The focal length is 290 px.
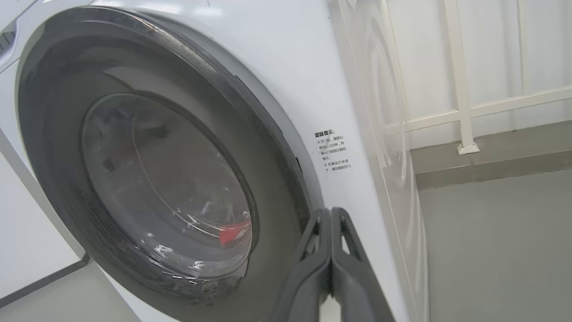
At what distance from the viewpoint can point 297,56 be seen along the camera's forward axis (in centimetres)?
30.6

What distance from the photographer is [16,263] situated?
1.446 meters

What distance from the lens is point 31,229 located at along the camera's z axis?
1515 mm

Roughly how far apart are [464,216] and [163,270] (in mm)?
902

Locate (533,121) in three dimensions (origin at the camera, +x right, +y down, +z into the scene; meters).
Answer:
(1.069, -0.181, 1.140)

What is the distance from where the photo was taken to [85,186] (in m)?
0.532

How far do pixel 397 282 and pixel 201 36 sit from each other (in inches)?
15.06

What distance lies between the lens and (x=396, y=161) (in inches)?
19.51

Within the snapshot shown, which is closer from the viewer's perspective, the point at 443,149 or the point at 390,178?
the point at 390,178

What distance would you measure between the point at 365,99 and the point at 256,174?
0.494ft

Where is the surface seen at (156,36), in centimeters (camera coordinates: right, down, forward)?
(-12.2, -11.7, 30.2)

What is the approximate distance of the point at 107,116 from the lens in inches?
18.84

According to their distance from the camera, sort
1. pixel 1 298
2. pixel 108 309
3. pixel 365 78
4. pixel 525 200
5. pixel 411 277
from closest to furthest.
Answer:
pixel 365 78
pixel 411 277
pixel 525 200
pixel 108 309
pixel 1 298

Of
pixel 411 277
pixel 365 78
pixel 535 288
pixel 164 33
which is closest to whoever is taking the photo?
pixel 164 33

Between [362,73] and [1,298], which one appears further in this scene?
[1,298]

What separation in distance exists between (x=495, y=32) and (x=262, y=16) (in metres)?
1.190

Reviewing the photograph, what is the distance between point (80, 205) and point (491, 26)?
1.410 m

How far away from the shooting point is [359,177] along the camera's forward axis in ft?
1.071

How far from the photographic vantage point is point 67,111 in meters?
0.441

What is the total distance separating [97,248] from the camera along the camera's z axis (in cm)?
56.5

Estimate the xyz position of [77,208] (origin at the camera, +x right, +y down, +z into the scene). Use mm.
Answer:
(-369, 86, 545)

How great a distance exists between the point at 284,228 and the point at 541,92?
4.047 feet
